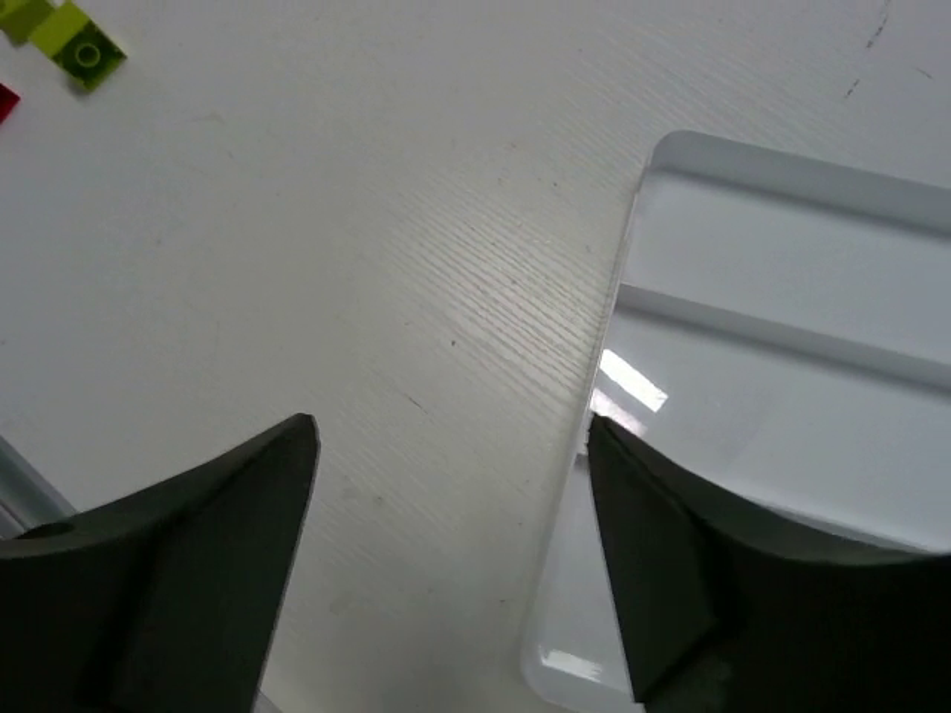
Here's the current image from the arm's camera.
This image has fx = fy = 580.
Question: How much more forward travel do the fingers need to be level with the green lego near (67, 37)?
Answer: 252 mm

Question: How much more forward travel do the fingers need to be level with the white tray near (777, 352)?
Answer: 104 mm

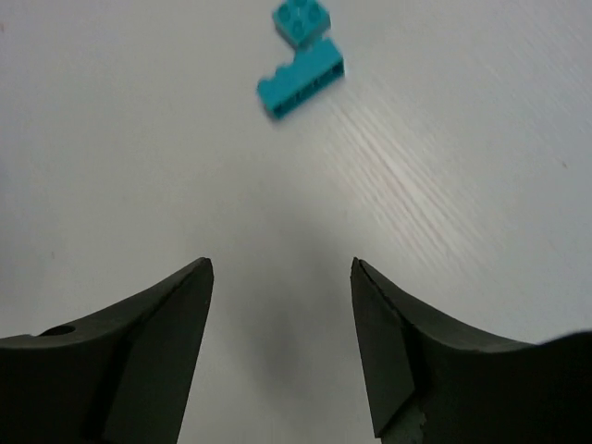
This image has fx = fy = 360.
Question: How much more forward travel do the fingers need to be level with the cyan lego near (315, 67)?
Answer: 163 mm

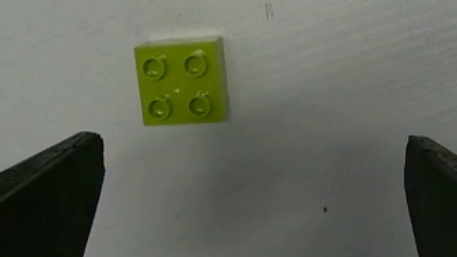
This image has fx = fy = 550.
Question: How much more forward travel do the fingers need to be level with the green lego near (179, 73)?
Answer: 55 mm

